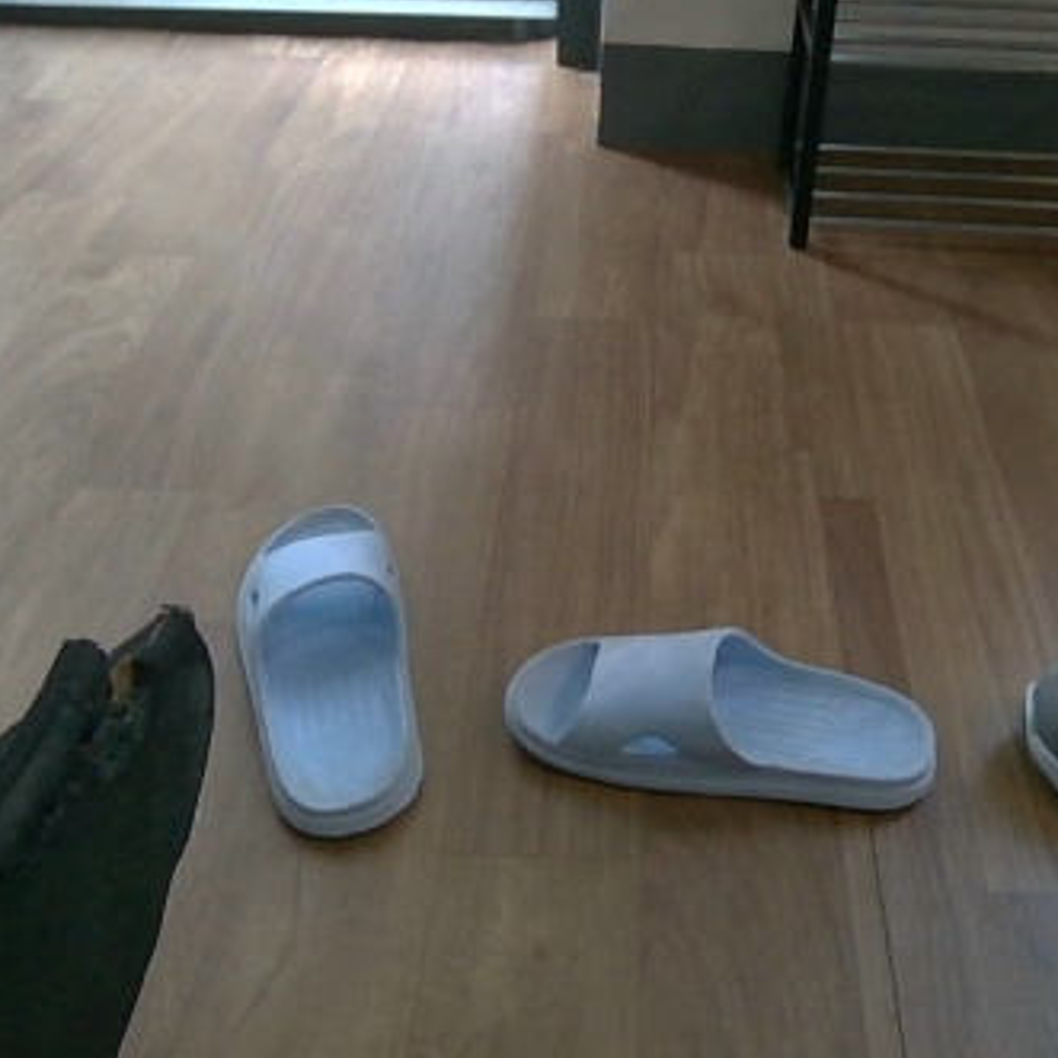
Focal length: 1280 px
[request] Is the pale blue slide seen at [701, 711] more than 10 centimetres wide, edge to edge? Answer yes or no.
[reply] No.
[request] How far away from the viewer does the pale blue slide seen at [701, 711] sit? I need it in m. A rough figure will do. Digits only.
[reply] 0.67
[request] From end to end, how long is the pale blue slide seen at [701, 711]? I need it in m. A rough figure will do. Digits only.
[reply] 0.24
